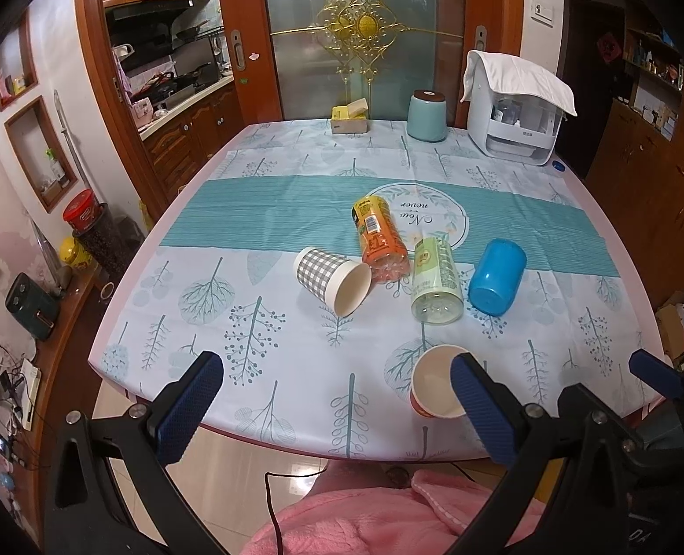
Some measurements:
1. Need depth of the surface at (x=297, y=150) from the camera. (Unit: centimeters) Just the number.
72.0
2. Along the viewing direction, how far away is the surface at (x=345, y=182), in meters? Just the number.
0.600
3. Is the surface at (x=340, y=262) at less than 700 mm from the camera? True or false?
True.
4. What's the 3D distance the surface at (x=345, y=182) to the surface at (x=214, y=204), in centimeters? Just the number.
31.5
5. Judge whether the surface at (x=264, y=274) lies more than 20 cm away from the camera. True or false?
True.
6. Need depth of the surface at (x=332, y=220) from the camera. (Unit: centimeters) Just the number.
51.8
